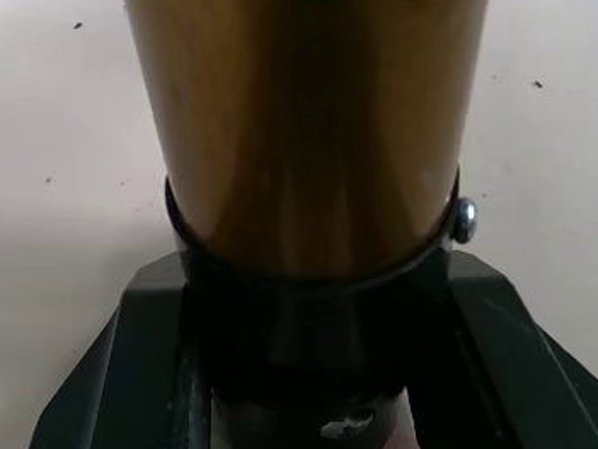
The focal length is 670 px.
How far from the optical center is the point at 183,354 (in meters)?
0.066

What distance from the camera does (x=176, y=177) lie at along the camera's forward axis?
0.209 feet

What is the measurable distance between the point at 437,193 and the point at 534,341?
0.062 feet

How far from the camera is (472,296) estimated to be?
0.076m

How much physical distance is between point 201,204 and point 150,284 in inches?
0.68

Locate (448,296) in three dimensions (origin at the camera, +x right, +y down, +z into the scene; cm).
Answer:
(1.6, 0.8, 7.6)

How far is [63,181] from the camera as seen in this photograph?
0.405 ft

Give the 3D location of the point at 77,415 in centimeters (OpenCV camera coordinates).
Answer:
(-2.1, 1.8, 6.1)

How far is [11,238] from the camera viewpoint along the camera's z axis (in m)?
0.115

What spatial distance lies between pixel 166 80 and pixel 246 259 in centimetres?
1.9

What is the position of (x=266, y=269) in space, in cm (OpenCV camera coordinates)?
(-0.3, 0.4, 6.4)

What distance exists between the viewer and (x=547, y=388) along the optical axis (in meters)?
0.065

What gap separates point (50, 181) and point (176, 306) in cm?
6.5

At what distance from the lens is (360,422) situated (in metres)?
0.082

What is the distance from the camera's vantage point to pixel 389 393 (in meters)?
0.080

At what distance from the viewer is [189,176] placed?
6.1 centimetres

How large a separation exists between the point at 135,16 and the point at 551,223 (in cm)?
9.7
